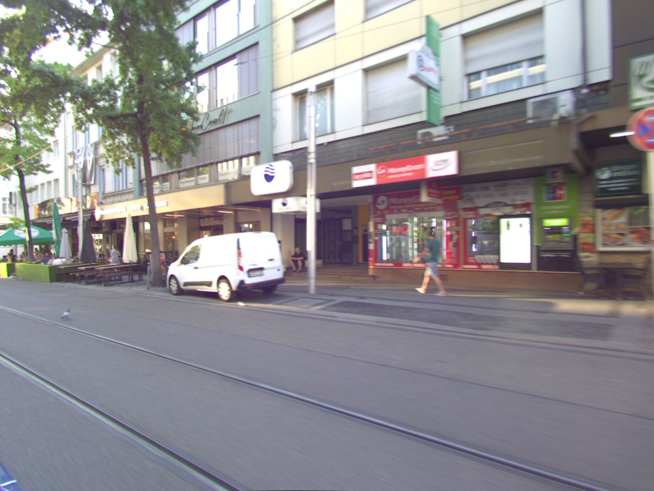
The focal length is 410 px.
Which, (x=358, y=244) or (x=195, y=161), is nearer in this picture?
(x=358, y=244)

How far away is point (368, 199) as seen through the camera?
16.2m

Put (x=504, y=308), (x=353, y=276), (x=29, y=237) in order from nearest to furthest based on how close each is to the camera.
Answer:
(x=504, y=308)
(x=353, y=276)
(x=29, y=237)

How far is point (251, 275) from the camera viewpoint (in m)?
10.8

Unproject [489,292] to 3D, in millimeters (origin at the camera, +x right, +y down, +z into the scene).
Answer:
(4050, 1145, 10511)

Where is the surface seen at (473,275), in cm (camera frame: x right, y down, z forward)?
(427, 86, 1231)

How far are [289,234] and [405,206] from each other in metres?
5.74

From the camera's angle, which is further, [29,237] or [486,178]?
[29,237]

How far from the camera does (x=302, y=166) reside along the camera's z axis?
1337 centimetres

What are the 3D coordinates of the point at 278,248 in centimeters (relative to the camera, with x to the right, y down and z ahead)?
(-141, 7, 1177)

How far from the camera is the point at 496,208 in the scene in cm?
1192

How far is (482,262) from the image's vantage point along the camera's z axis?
12.2 meters

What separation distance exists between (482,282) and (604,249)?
9.80ft

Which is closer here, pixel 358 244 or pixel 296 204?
pixel 296 204

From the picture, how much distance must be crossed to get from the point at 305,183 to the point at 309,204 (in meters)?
1.55

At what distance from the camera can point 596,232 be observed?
10.5m

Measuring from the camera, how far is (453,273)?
12634 millimetres

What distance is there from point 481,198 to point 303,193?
208 inches

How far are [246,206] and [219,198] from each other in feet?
4.02

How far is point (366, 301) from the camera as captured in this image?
33.2 ft

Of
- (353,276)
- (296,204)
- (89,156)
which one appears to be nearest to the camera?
(296,204)

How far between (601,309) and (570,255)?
3027mm

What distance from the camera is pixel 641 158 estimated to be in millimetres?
9507
